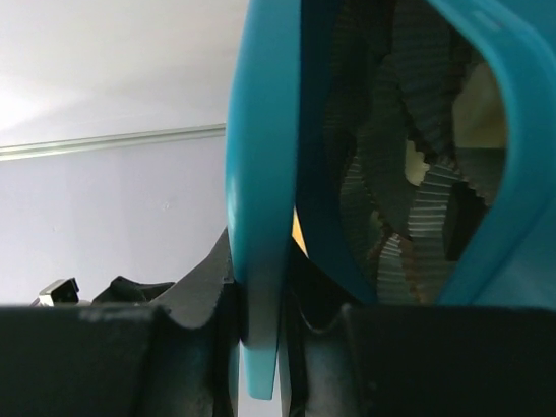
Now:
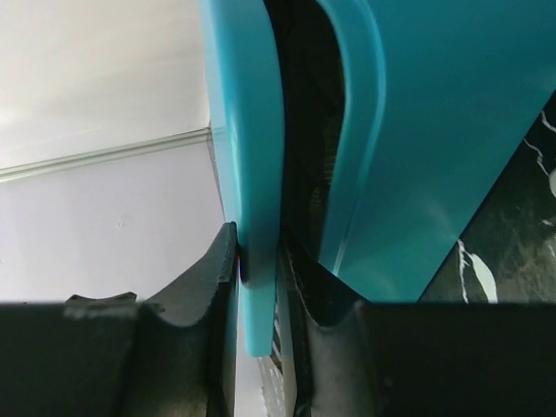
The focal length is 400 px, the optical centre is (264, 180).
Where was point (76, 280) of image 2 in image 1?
[122, 255]
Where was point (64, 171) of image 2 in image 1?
[120, 148]
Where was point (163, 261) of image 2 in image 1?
[205, 248]
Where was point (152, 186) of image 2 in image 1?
[203, 172]
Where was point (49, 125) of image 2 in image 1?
[109, 106]
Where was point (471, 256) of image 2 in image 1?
out of view
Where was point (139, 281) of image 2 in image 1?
[181, 264]
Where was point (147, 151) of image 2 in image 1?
[202, 136]
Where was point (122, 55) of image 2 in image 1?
[188, 46]
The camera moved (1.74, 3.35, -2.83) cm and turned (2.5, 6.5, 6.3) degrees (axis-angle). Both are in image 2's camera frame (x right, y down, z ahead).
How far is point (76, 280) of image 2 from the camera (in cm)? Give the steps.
Match in image 1: (122, 255)
Lens distortion: small
With the camera's turn undone = (122, 255) rotated by (-2.5, -6.5, -6.3) degrees = (78, 296)
Shift in y = 296 − 280 = 16 px
Pixels from centre = 296 − 180 = 116 px
Depth = (focal length × move down − pixels from centre × move ahead) ÷ shift = (400 × 3.35 − 116 × (-2.83)) ÷ 16 = (1340 − (-328.28)) ÷ 16 = 1668.28 ÷ 16 = 104.3 cm
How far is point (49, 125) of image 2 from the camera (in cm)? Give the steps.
Match in image 1: (109, 106)
Lens distortion: small
With the camera's turn undone = (109, 106) rotated by (-2.5, -6.5, -6.3) degrees = (49, 141)
Shift in y = 141 − 125 = 16 px
Pixels from centre = 141 − 180 = -39 px
Depth = (focal length × move down − pixels from centre × move ahead) ÷ shift = (400 × 3.35 − (-39) × (-2.83)) ÷ 16 = (1340 − 110.37) ÷ 16 = 1229.63 ÷ 16 = 76.9 cm
